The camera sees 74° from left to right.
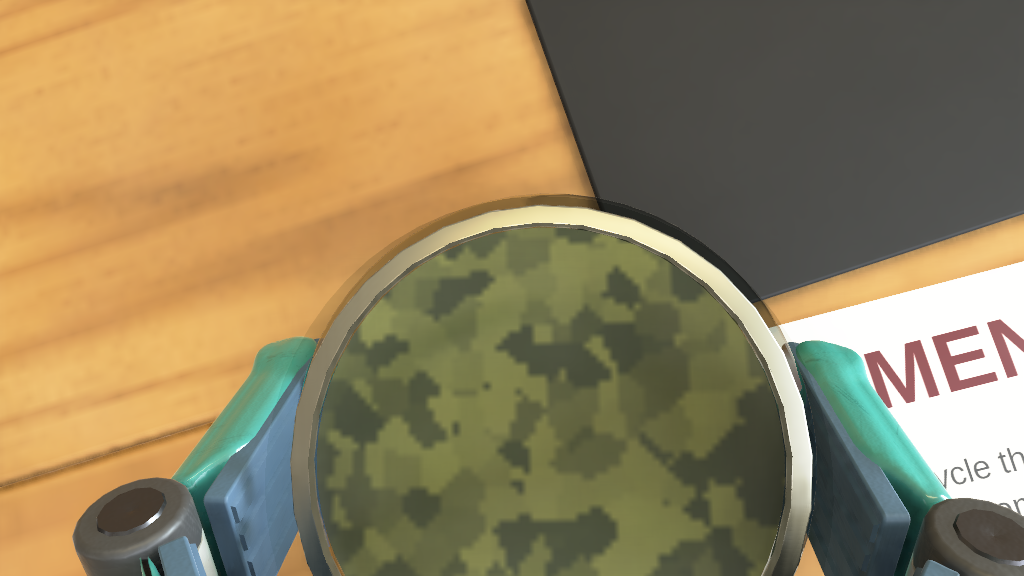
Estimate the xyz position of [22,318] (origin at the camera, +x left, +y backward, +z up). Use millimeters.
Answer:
(134, -188, -8)

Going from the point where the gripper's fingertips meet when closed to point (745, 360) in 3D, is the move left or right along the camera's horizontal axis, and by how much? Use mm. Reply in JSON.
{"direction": "right", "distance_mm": 33}

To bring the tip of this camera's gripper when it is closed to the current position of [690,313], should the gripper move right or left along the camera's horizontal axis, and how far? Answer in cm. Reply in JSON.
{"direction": "right", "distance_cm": 2.4}

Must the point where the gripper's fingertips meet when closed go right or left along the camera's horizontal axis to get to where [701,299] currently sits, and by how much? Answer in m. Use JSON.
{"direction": "right", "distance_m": 0.026}

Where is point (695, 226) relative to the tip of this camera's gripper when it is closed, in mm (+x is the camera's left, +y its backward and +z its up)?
(-39, -38, 38)

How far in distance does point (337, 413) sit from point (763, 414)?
7.4 centimetres

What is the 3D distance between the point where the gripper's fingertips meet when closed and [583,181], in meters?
0.069

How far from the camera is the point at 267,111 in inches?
7.47

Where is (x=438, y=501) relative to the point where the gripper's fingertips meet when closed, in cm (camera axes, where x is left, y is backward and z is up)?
(2.0, 1.6, -1.5)

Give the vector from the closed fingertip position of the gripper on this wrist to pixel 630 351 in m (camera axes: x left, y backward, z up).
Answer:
(-0.013, 0.015, 0.011)

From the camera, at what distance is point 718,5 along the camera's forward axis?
0.588 feet

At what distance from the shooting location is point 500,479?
0.387 feet

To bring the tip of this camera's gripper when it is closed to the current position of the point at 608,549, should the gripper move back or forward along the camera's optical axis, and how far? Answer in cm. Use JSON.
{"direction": "back", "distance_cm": 1.9}

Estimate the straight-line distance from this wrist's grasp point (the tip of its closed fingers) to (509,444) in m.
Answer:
0.018

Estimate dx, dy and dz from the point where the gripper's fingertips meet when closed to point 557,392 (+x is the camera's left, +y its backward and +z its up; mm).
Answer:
(0, 15, 4)

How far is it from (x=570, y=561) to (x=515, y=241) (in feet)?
0.183

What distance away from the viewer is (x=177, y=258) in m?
0.186

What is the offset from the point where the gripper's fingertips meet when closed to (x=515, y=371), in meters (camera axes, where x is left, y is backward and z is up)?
(0.007, 0.014, 0.008)

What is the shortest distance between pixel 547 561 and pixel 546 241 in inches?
2.16

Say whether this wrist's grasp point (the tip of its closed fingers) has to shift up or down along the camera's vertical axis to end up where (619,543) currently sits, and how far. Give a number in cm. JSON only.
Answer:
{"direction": "down", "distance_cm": 2.1}
